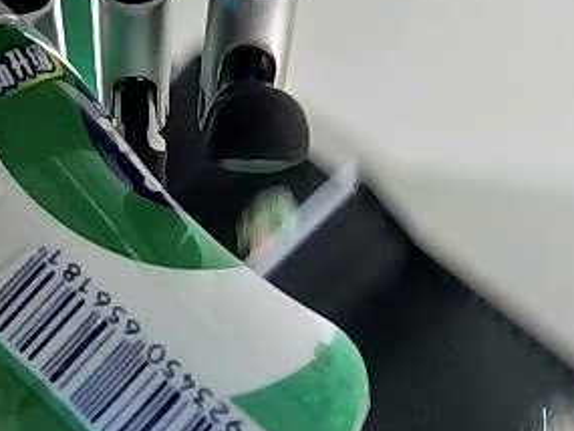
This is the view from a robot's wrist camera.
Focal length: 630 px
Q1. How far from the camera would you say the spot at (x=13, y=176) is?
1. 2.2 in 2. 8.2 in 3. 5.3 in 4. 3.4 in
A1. 4

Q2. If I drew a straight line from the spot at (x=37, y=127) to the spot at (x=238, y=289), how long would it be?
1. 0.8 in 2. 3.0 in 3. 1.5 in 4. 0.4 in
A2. 3

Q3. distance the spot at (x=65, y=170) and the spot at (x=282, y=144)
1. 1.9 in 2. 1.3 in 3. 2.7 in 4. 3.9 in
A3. 1

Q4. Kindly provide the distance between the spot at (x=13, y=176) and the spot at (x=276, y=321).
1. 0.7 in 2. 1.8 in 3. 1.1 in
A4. 2

